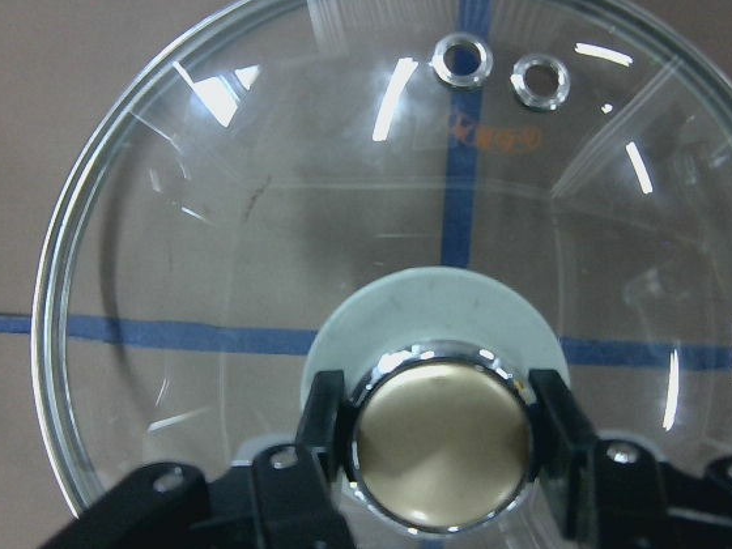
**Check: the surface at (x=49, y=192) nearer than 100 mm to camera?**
no

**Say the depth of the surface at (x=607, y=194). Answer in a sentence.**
Looking through the camera, the surface at (x=607, y=194) is about 196 mm away.

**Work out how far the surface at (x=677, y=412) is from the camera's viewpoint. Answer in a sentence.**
By my estimate, the surface at (x=677, y=412) is 216 mm from the camera.

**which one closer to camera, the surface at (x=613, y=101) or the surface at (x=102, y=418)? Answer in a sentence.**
Between the surface at (x=613, y=101) and the surface at (x=102, y=418), the one more in the foreground is the surface at (x=613, y=101).

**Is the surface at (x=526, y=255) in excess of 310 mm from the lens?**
no

